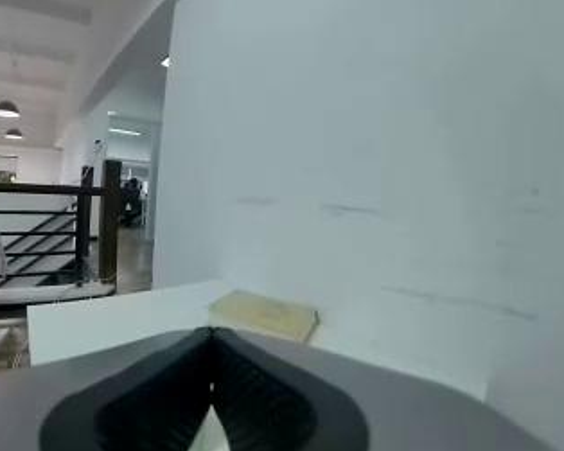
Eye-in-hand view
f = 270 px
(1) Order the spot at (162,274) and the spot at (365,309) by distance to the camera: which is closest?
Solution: the spot at (365,309)
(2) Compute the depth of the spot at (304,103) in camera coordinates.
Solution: 28.0 inches
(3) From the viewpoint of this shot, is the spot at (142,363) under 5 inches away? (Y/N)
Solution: Y
